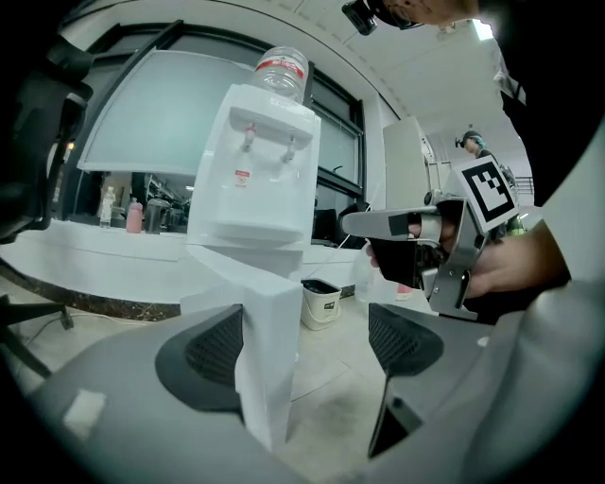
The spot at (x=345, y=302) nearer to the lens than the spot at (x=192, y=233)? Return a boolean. False
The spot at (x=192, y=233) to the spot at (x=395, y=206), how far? About 154.2cm.
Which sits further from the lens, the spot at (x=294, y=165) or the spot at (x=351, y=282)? The spot at (x=351, y=282).
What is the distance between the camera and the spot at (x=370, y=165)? About 146.3cm.
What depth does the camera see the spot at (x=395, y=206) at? About 124.4cm.
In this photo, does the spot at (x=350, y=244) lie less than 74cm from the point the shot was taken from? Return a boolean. False
